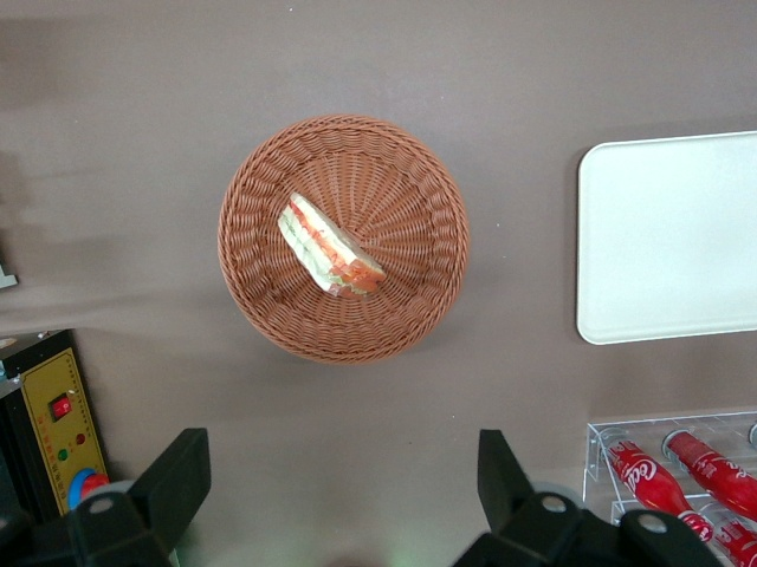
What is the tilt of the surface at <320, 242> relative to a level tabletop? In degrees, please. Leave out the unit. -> 51
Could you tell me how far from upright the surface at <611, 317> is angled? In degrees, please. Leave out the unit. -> 90
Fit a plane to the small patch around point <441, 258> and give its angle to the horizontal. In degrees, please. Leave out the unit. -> 58
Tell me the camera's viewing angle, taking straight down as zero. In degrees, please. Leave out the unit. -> 12
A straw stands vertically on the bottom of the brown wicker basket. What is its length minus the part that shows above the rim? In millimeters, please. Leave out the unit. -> 47
